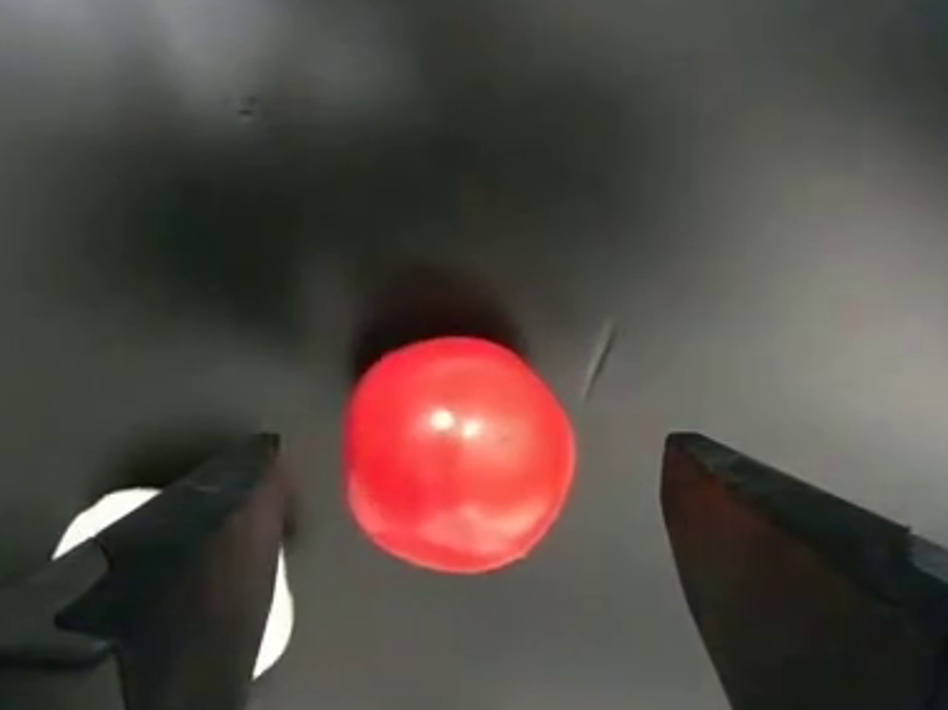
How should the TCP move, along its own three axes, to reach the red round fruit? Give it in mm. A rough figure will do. 5 to the left, 6 up and 3 back
